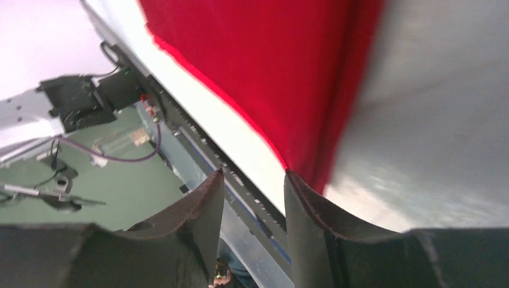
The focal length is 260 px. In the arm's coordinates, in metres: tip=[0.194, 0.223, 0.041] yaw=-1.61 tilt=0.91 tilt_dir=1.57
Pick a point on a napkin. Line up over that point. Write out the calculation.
Napkin: at (270, 72)
Going straight down, the gripper lands at: (292, 147)
Offset right in the picture ≈ -0.025 m
Offset up in the picture ≈ 0.042 m
Picture right, in the arm's axes = (cos(yaw), sin(yaw)) = (cos(-1.61), sin(-1.61)) = (-0.039, -0.999)
Picture up, in the arm's axes = (-sin(yaw), cos(yaw)) = (0.999, -0.039)
Move = offset right * picture right + offset up * picture up = -0.025 * (-0.039, -0.999) + 0.042 * (0.999, -0.039) = (0.043, 0.023) m
New position = tip + move = (0.194, 0.223) + (0.043, 0.023) = (0.237, 0.246) m
Distance to move = sqrt(0.043^2 + 0.023^2) = 0.049 m
Lined up to begin with (within 0.02 m)? 0.049 >= 0.02, so no
